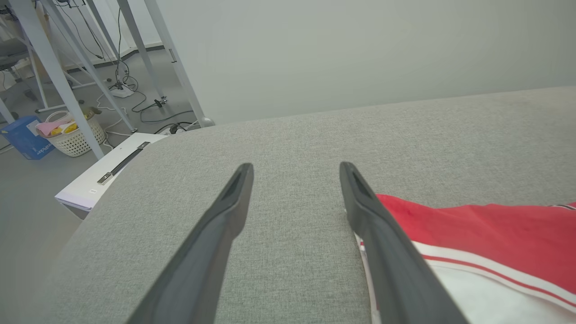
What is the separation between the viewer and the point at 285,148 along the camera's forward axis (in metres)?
0.34

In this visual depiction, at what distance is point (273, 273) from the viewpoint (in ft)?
0.67

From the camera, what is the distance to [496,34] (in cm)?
49.9

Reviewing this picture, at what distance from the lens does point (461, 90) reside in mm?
597

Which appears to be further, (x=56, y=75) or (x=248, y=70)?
(x=56, y=75)

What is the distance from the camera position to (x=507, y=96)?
15.40 inches

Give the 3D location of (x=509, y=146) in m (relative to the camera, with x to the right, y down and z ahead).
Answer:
(0.291, -0.011, 0.276)

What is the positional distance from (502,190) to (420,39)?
0.44 metres

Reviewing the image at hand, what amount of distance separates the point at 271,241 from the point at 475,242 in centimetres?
18.4

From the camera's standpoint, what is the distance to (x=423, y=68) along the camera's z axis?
0.56 meters

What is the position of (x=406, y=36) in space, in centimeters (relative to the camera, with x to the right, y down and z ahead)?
(28.6, -28.5, 51.7)

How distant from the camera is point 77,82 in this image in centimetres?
209.3

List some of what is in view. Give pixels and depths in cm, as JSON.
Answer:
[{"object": "white basket", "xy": [72, 135], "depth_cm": 106.5}, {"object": "garment", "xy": [473, 224], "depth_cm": 19.2}]

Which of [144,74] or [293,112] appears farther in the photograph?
[144,74]

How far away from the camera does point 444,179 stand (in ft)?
0.82

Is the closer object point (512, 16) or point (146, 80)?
point (512, 16)

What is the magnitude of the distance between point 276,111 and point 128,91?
1604 millimetres

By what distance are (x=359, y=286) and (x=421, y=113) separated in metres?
0.31
